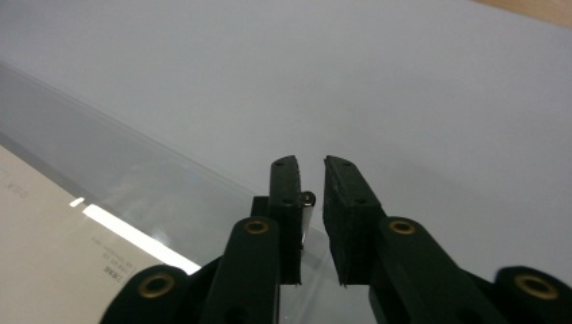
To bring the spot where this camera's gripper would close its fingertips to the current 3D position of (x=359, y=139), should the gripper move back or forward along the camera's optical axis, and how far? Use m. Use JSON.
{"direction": "forward", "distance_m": 0.070}

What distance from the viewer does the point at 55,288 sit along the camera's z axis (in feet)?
0.49

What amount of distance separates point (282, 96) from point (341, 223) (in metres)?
0.13

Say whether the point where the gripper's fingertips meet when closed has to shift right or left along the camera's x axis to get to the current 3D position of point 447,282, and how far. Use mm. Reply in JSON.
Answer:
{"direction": "right", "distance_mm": 21}

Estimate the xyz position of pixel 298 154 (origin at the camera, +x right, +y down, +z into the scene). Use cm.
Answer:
(0.8, -0.4, 17.9)

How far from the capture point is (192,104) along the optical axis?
198 millimetres

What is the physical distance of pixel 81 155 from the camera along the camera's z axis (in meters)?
0.18

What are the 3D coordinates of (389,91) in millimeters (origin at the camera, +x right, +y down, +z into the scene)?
(70, -48, 197)

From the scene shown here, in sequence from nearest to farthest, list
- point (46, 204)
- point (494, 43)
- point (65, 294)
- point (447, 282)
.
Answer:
point (447, 282) → point (65, 294) → point (46, 204) → point (494, 43)

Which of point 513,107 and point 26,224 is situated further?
point 513,107

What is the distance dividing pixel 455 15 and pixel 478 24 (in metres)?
0.02

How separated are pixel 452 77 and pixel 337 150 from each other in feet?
0.33

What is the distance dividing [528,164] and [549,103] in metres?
0.05

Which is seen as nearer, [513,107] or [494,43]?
[513,107]

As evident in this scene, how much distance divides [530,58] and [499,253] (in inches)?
5.79

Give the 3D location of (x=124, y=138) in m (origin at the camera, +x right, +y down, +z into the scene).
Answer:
(-0.103, -0.015, 0.188)

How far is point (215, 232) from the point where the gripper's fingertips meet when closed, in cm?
7.4

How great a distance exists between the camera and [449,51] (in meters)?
0.21

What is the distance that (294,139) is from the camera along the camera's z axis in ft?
0.60

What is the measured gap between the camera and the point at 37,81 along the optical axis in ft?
0.69

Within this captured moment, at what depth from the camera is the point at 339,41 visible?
0.22 m

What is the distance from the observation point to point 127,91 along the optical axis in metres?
0.20

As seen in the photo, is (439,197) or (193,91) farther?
(193,91)

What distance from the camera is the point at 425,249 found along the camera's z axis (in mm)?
63

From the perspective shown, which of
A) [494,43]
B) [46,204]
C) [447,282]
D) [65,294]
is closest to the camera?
[447,282]

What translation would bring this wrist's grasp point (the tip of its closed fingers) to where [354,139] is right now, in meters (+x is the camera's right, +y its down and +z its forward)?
(0.034, -0.020, 0.070)

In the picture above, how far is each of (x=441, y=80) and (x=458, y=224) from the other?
101 mm
